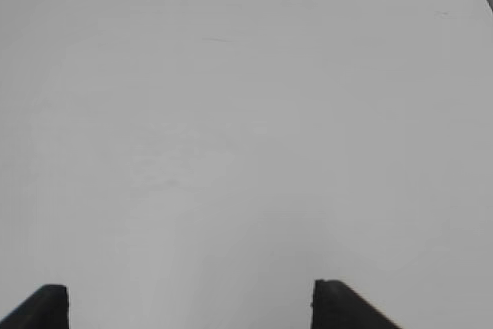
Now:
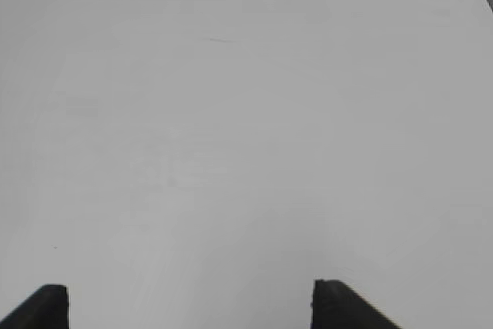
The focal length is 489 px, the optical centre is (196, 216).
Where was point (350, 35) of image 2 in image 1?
[350, 34]
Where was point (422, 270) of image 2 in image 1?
[422, 270]
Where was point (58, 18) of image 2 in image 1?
[58, 17]
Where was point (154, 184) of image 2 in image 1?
[154, 183]
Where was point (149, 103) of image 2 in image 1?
[149, 102]
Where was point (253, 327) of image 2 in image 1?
[253, 326]
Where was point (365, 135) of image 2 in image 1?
[365, 135]
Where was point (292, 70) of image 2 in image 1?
[292, 69]
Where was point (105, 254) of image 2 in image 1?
[105, 253]
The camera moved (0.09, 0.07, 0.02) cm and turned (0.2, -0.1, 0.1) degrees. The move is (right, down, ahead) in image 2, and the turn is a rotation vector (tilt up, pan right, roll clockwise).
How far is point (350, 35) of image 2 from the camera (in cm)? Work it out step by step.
Match in image 1: (350, 34)
Lens distortion: small
Without the rotation = (350, 34) rotated by (-0.2, 0.1, -0.1) degrees = (350, 36)
Shift in y = 36 - 35 = 1 px, too small to triangulate
Depth ~ 57.8 cm
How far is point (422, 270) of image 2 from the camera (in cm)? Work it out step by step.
Match in image 1: (422, 270)
Lens distortion: small
Without the rotation = (422, 270) rotated by (-0.2, 0.1, -0.1) degrees = (423, 271)
Shift in x = 423 - 422 = 1 px, too small to triangulate
Depth ~ 39.8 cm
